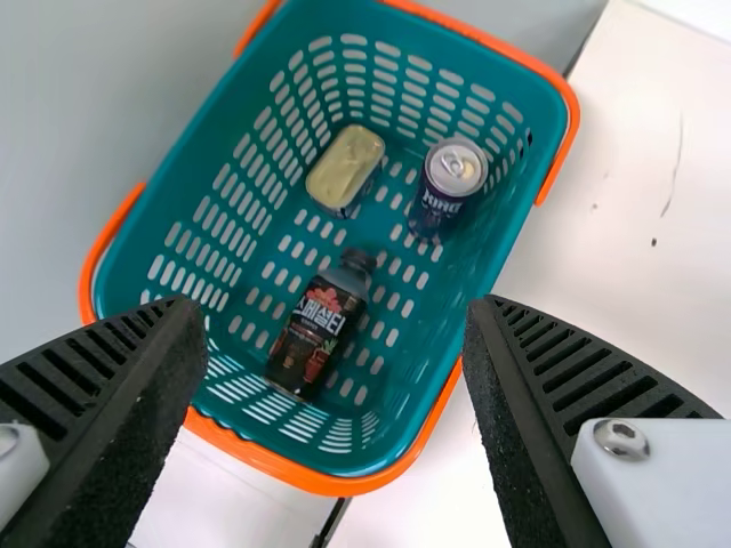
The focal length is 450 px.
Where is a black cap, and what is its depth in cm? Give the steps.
Pixel: (356, 257)
Edges: (343, 252), (375, 265)
Apparent size = sqrt((375 - 343)^2 + (265 - 252)^2) = 35 px
Physical size ≈ 3.6 cm
Distance = focal length * physical size / apparent size = 450 * 3.6 / 35 = 46.3 cm
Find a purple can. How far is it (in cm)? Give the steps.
Pixel: (455, 164)
Edges: (419, 182), (468, 196)
Apparent size = sqrt((468 - 419)^2 + (196 - 182)^2) = 51 px
Physical size ≈ 4.5 cm
Distance = focal length * physical size / apparent size = 450 * 4.5 / 51 = 39.7 cm
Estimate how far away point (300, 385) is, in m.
0.43
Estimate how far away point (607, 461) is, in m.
0.06
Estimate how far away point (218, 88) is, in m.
0.35
